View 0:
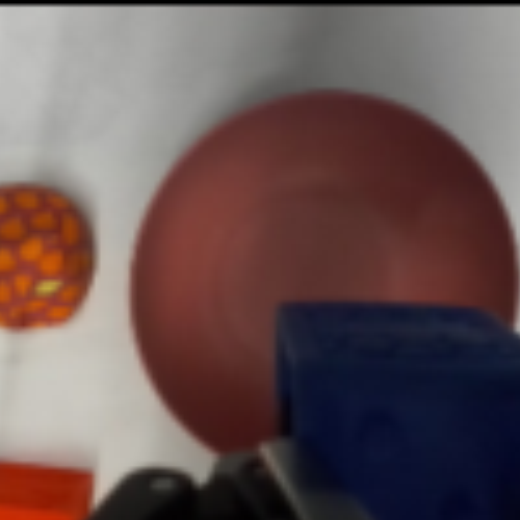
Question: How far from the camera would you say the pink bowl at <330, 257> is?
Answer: 0.331 meters

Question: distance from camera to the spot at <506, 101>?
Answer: 0.340 meters

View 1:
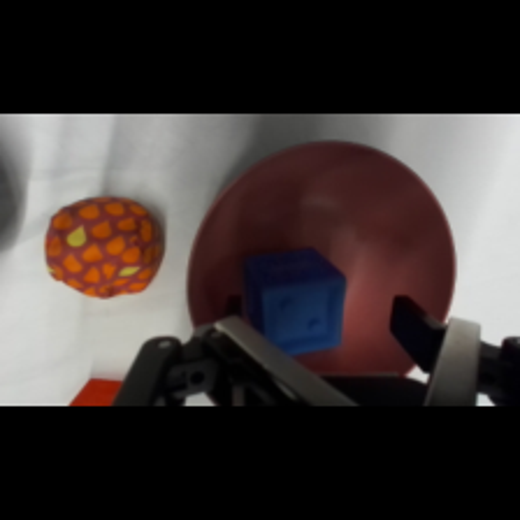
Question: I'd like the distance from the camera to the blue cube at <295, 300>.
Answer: 0.170 meters

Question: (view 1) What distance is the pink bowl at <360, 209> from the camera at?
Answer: 0.217 meters

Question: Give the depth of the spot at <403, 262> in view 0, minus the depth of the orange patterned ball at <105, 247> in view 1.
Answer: 0.172 meters

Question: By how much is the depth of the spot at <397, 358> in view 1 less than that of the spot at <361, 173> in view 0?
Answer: 0.120 meters

